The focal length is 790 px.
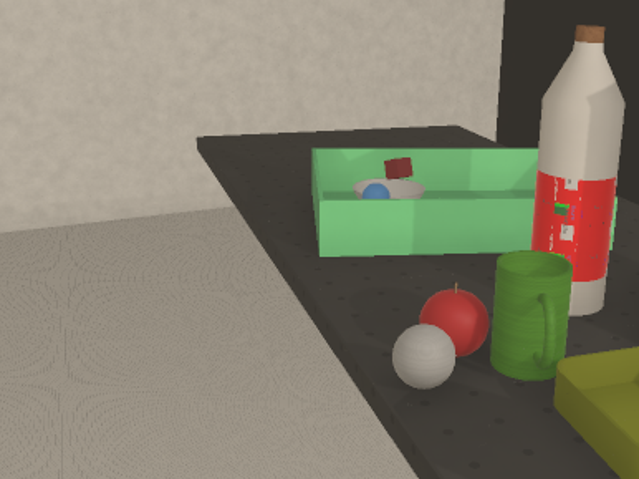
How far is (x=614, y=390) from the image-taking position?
2.269 feet

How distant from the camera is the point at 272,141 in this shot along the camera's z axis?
167.8 cm

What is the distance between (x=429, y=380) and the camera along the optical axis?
68.7cm

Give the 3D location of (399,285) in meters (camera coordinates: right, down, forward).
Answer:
(0.096, 0.055, 0.936)

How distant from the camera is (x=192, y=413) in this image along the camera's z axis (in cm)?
229.9

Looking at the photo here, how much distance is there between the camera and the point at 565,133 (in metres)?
0.791

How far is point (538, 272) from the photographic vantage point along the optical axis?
75.3 centimetres

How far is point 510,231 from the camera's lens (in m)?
1.030

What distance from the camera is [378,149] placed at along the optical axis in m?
1.288

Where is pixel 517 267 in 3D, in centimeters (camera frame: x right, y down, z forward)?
(19.2, 2.8, 75.3)
